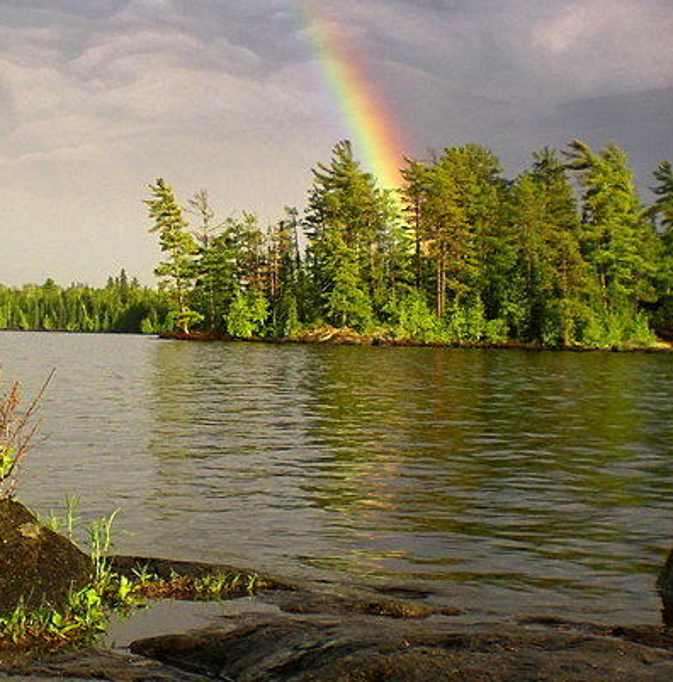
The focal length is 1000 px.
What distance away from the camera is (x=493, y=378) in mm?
49842

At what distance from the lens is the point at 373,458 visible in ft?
71.4

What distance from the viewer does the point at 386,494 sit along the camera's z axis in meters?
17.4

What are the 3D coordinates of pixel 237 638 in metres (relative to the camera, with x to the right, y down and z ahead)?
(-0.83, 2.46, 8.42)

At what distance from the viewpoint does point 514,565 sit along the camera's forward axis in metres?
12.3

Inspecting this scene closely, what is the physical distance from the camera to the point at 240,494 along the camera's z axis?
16907 millimetres

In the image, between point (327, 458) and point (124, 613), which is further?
point (327, 458)

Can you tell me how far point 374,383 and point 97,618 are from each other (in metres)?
36.7

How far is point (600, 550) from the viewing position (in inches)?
526

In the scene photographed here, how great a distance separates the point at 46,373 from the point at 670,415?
27.7 meters

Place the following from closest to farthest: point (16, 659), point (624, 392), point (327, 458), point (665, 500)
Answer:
point (16, 659) < point (665, 500) < point (327, 458) < point (624, 392)

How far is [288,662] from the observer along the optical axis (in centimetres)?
762

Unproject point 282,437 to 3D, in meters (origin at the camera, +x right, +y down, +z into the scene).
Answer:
(-1.33, 2.41, 25.02)

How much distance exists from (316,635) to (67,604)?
7.15 feet

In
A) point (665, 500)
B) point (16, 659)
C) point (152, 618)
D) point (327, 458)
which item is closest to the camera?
point (16, 659)

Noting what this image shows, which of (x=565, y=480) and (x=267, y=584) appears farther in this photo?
(x=565, y=480)

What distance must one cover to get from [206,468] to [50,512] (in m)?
5.41

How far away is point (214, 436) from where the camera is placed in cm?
2508

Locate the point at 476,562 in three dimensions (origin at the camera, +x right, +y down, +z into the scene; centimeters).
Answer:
(172, 271, 1248)

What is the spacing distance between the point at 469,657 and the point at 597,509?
9.80 m

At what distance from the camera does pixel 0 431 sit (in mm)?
9204

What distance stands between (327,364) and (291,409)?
28.1 meters

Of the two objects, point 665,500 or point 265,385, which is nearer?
point 665,500
